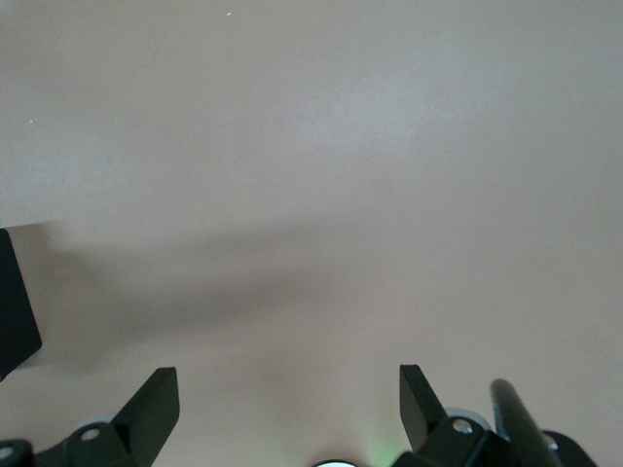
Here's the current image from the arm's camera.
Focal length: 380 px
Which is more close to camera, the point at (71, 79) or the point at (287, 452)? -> point at (71, 79)
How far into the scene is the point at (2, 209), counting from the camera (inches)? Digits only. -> 24.4
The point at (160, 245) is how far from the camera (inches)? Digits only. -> 24.5
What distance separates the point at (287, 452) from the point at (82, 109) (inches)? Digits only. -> 26.9
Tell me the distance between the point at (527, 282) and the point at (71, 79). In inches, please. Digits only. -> 31.3
